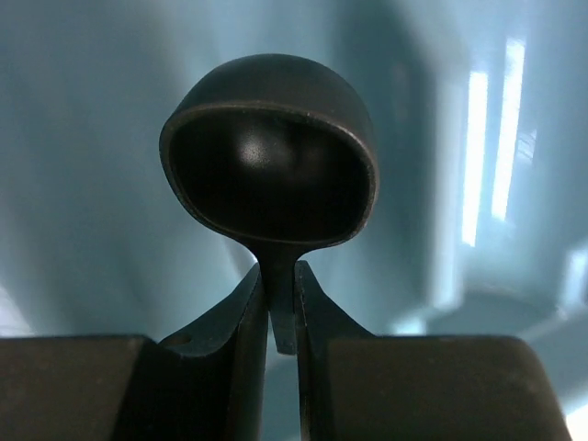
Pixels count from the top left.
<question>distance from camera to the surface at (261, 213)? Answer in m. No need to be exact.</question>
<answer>~0.11 metres</answer>
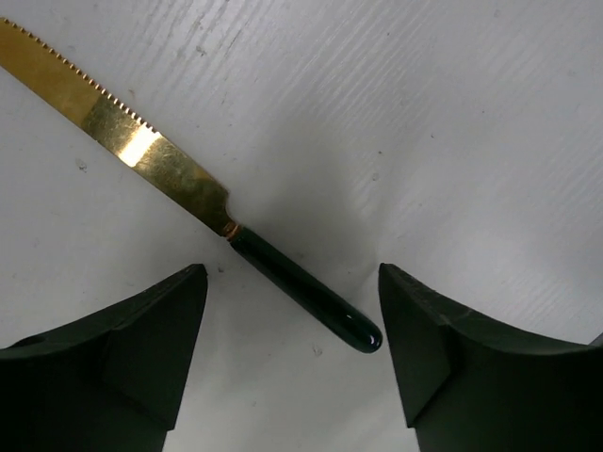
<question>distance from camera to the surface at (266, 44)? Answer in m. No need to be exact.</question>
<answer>~0.12 metres</answer>
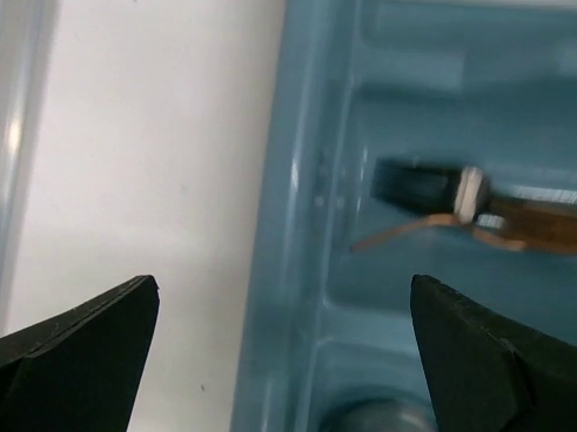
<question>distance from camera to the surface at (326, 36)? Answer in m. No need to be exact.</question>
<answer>~0.18 metres</answer>
